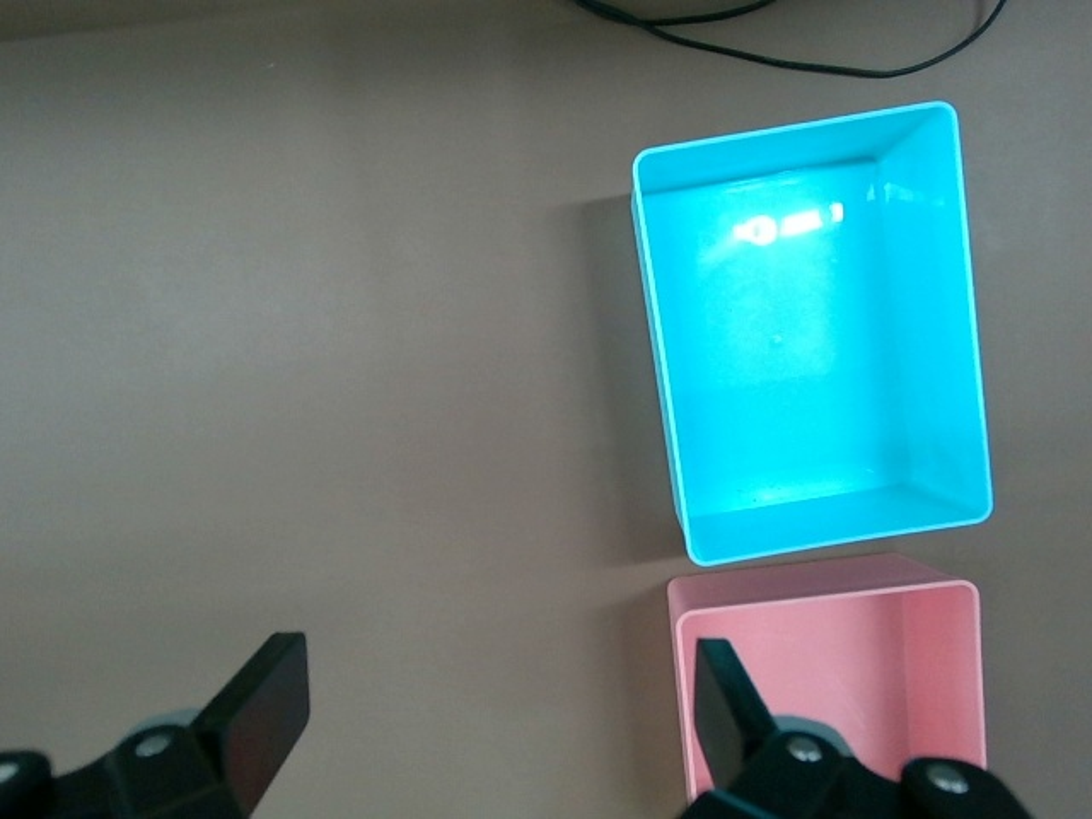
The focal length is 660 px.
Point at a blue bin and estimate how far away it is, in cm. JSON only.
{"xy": [806, 248], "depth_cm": 58.3}
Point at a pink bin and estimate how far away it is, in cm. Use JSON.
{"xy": [862, 647], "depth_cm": 61.9}
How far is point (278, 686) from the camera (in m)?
0.135
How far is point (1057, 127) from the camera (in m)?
0.568
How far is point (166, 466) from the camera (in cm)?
60.5
